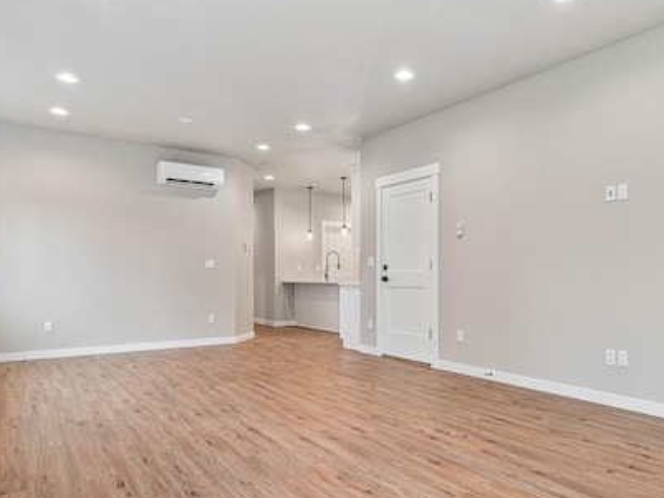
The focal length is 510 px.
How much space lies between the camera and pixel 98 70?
15.1 ft

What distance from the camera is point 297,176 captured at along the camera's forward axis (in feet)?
29.6

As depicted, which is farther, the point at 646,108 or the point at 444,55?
the point at 444,55

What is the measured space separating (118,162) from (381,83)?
3.99 metres

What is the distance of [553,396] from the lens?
12.6 ft

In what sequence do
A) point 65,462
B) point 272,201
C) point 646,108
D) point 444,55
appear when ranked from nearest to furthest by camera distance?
point 65,462
point 646,108
point 444,55
point 272,201

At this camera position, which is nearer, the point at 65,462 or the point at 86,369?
the point at 65,462

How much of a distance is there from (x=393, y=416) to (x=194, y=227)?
4867 millimetres

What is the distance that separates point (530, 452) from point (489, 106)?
3263mm

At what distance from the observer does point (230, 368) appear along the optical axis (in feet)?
18.4

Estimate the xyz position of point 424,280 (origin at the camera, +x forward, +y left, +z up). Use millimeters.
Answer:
(5440, -1032, -351)

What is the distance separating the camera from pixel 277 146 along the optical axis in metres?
7.01

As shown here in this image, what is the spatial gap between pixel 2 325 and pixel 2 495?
447 cm

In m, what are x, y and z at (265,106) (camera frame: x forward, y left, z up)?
(5.36, 0.63, 1.43)

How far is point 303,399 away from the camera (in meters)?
4.06

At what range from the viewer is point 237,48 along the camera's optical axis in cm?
406

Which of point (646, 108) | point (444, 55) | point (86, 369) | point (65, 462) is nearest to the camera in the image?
point (65, 462)

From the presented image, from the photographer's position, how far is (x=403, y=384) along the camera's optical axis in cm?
448

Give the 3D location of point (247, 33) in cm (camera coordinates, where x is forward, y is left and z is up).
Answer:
(381, 57, 151)

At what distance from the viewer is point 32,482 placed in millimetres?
2590

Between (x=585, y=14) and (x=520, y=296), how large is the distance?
223 centimetres

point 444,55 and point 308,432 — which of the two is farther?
point 444,55

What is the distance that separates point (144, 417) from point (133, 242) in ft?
12.5
